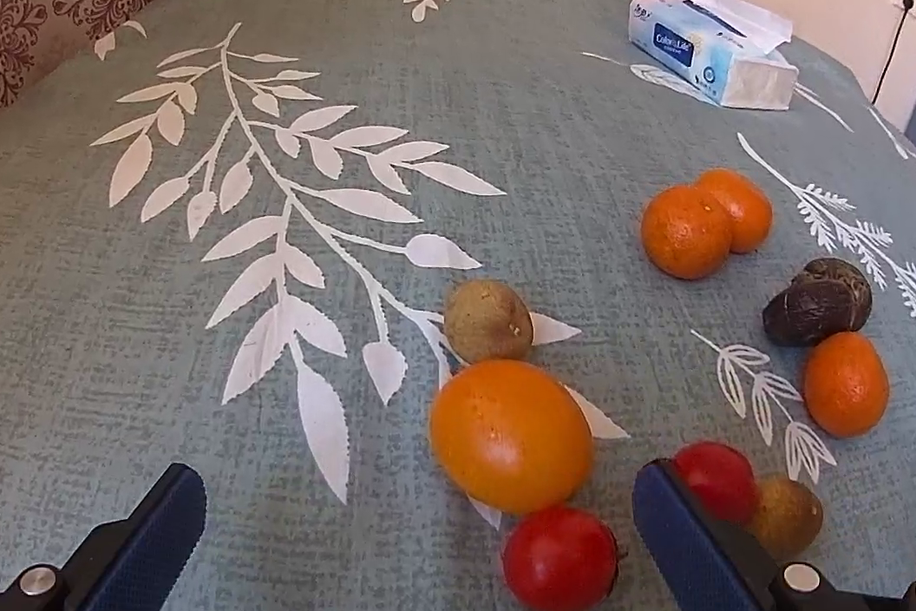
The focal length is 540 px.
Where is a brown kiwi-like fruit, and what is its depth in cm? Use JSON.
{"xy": [488, 320], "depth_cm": 15.7}
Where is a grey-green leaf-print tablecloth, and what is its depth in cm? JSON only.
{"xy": [33, 349], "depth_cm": 15.6}
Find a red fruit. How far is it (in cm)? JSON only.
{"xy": [559, 560], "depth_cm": 10.8}
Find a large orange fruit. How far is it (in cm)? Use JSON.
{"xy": [510, 436], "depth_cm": 12.2}
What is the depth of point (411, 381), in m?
0.17
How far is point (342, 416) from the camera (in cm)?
15.4
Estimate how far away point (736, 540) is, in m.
0.07
